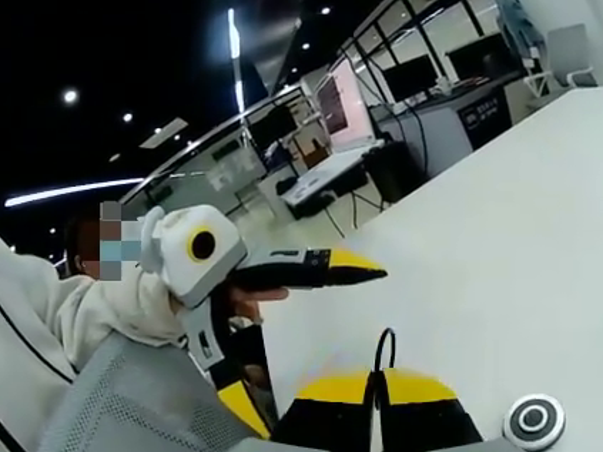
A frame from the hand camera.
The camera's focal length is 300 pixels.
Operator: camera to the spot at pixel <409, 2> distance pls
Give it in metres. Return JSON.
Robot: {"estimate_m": 3.2}
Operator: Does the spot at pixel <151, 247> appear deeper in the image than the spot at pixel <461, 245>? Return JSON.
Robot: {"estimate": false}
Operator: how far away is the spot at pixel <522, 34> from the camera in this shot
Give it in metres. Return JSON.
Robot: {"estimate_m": 1.4}
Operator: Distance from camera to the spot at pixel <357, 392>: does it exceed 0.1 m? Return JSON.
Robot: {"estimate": false}
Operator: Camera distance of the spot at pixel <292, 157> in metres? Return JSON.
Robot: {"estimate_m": 4.1}
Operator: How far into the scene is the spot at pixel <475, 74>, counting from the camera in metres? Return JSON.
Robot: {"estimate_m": 2.4}
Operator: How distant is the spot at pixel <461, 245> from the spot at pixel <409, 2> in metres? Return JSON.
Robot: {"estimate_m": 4.4}
